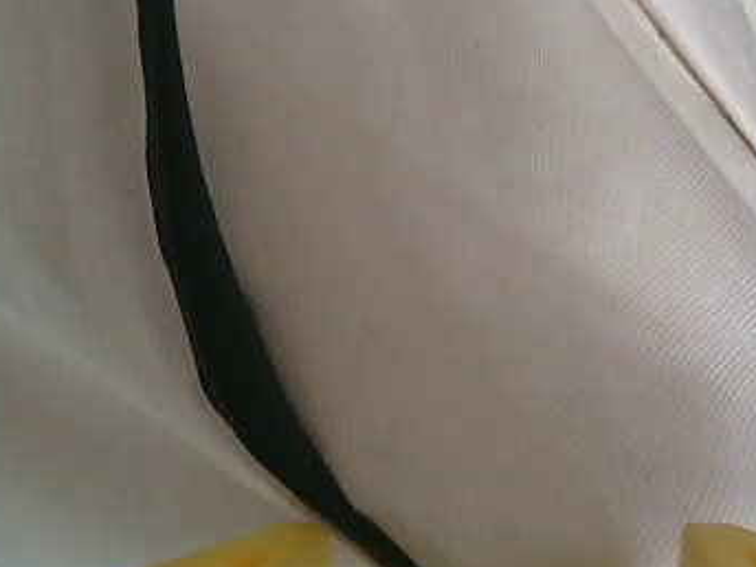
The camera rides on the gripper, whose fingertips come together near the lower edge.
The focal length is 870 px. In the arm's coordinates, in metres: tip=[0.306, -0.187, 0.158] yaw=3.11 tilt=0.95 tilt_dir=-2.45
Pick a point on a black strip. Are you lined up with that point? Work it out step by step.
Black strip: at (236, 368)
Spot straight below the gripper: (465, 553)
Error right in the picture ≈ -0.015 m
Error up in the picture ≈ 0.020 m
Picture right, in the arm's axes = (cos(yaw), sin(yaw)) = (cos(3.11), sin(3.11)) = (-1.000, 0.032)
Picture up, in the arm's axes = (-sin(yaw), cos(yaw)) = (-0.032, -1.000)
Move = error right * picture right + error up * picture up = -0.015 * (-1.000, 0.032) + 0.020 * (-0.032, -1.000) = (0.014, -0.020) m
New position = tip + move = (0.306, -0.187) + (0.014, -0.020) = (0.320, -0.207) m
Length of the move = sqrt(0.014^2 + (-0.020)^2) = 0.024 m
Lined up (within 0.02 m)? 0.024 >= 0.02, so no
